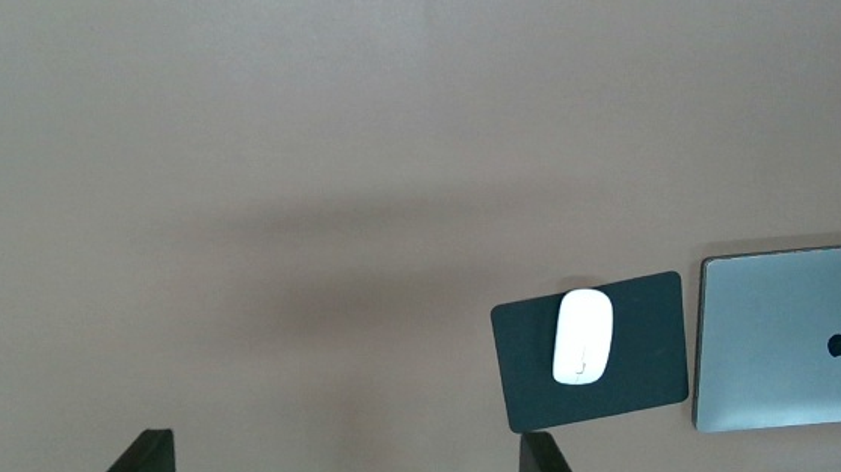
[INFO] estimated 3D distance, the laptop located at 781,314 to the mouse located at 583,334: 22 centimeters
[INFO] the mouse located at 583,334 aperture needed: 6 centimeters
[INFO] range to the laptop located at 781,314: 62 centimeters
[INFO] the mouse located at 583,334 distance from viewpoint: 62 centimeters
